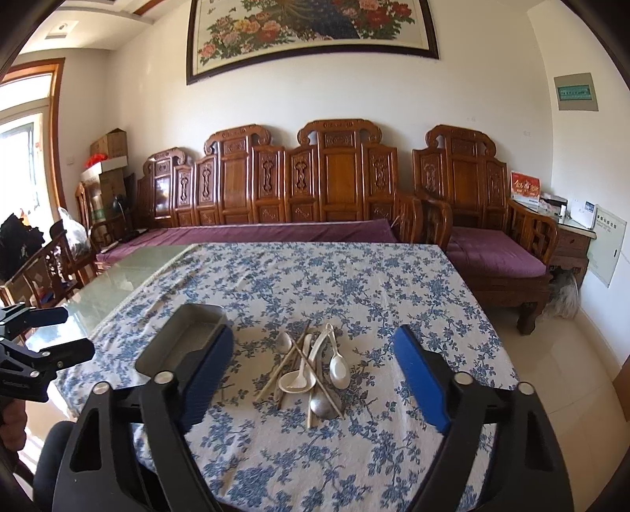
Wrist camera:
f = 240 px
Q1. please estimate depth for the surface at x=140, y=145
Answer in metres.
A1. approx. 1.58 metres

Q2. How far away does the surface at x=200, y=117 sit from the point where this was shot? Answer in metres.
A2. approx. 1.43 metres

Q3. How far away from the viewer does the surface at x=460, y=228 sit? Answer in metres.
A3. approx. 1.26 metres

Q4. Which object lies further away from the lens, the surface at x=208, y=200 or the surface at x=234, y=363?
A4. the surface at x=208, y=200

Q5. Is the distance from the camera to the surface at x=188, y=211 greater than the distance to the surface at x=403, y=148?
A5. yes

